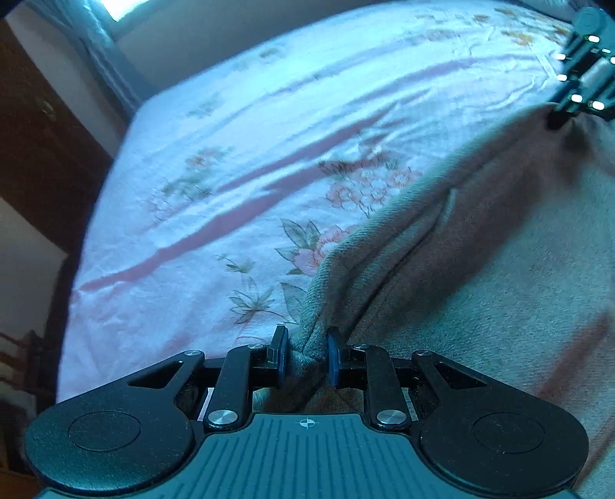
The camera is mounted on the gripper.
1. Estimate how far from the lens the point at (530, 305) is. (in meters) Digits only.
0.138
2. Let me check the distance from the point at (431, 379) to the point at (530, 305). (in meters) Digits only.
0.123
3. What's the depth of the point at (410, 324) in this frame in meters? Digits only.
0.147
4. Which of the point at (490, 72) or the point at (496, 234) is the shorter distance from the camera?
point at (496, 234)
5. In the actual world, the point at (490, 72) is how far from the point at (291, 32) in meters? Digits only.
0.740
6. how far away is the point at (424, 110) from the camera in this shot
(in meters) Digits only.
0.254
